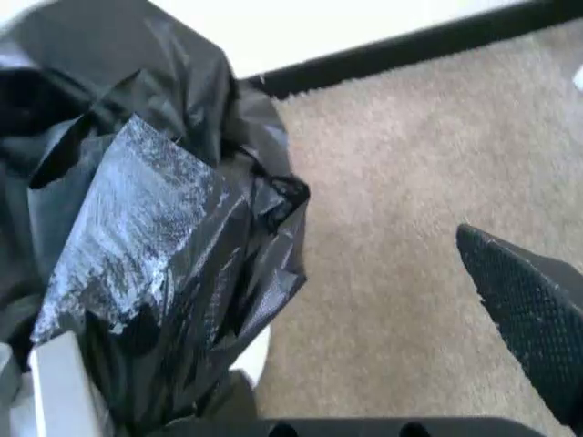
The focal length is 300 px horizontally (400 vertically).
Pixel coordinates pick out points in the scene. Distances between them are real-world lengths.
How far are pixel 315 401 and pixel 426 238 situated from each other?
23.3cm

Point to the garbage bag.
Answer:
(155, 228)

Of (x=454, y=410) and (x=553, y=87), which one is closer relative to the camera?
(x=454, y=410)

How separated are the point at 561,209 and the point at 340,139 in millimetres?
330

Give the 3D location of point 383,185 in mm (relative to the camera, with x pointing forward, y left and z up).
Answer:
(477, -153, 43)

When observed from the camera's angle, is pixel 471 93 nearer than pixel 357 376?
No

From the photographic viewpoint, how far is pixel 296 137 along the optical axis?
1.786 ft

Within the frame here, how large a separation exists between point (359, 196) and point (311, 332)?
0.591 ft

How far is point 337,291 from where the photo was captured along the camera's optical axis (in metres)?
0.423

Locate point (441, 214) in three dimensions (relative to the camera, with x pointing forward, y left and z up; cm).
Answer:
(44.0, -22.9, 0.8)

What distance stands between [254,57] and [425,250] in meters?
0.370

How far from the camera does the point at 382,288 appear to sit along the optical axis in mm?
413

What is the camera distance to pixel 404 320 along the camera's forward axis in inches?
15.42

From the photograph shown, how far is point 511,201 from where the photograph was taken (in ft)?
1.415

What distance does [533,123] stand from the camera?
477 mm

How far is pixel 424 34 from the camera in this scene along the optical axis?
20.34 inches

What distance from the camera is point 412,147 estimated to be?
0.496 metres
